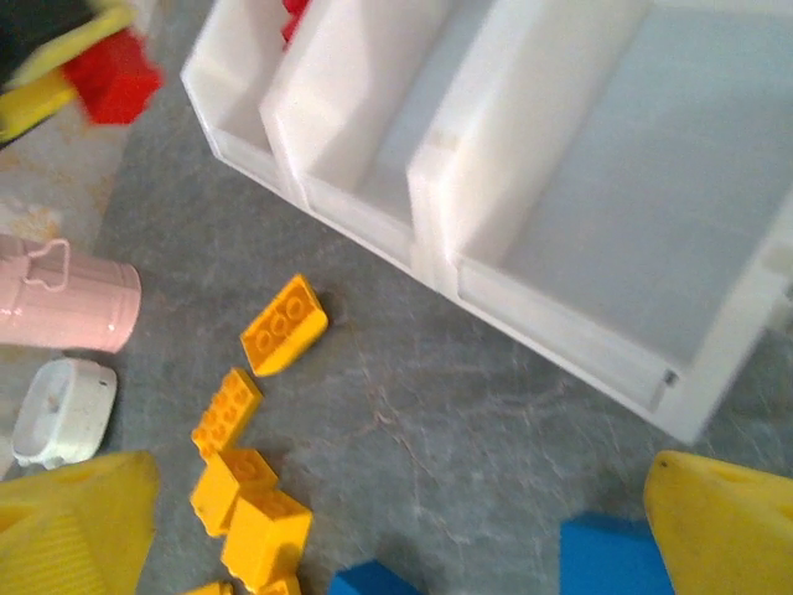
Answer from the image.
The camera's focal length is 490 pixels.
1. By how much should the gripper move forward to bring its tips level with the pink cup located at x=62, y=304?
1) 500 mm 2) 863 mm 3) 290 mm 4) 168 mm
3) 290 mm
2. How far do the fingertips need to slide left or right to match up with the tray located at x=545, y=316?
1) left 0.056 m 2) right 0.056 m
2) right 0.056 m
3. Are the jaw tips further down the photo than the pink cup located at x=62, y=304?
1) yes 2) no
1) yes
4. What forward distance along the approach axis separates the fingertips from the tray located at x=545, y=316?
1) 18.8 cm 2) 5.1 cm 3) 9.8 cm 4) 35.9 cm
3) 9.8 cm
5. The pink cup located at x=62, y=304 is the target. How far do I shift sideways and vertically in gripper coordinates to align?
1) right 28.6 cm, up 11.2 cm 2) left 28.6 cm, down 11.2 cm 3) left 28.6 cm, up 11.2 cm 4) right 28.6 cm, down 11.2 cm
2) left 28.6 cm, down 11.2 cm
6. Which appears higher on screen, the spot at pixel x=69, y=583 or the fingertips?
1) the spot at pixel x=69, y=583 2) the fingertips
2) the fingertips
